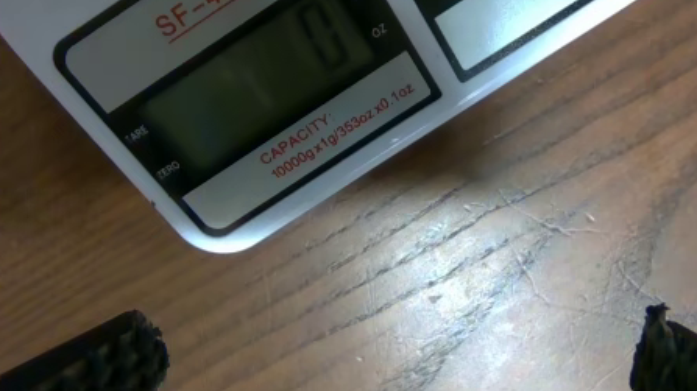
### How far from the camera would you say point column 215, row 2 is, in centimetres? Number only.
11.1

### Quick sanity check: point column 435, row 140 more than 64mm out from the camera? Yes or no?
Yes

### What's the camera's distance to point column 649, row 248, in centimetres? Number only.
14.9

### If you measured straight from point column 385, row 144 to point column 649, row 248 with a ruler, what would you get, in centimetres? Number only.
9.2

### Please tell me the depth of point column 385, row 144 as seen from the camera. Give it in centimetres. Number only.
12.5

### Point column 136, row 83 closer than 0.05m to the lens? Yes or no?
No

